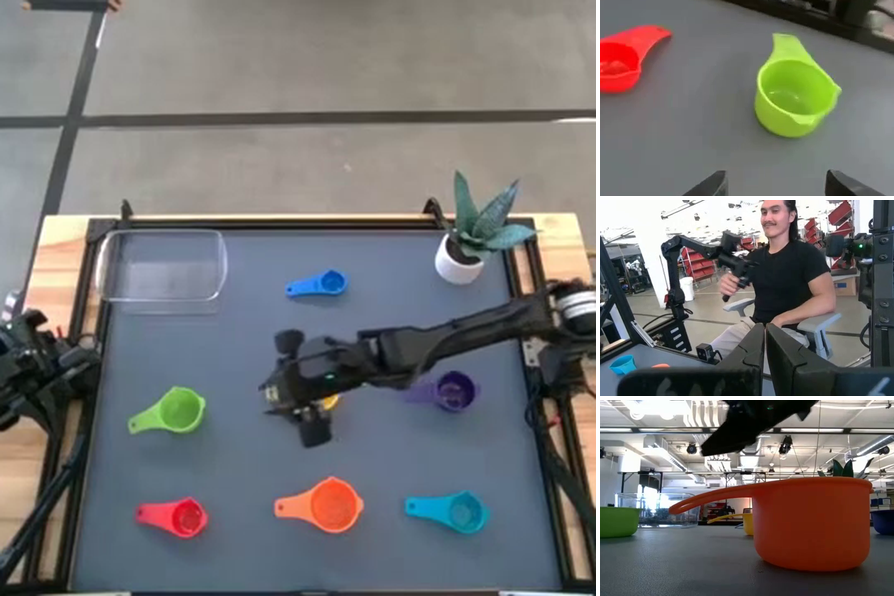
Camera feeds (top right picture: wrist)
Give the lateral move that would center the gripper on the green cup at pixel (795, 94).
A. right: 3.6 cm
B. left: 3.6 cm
A
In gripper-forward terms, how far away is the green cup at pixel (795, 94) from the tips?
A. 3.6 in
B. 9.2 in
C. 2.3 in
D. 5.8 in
B
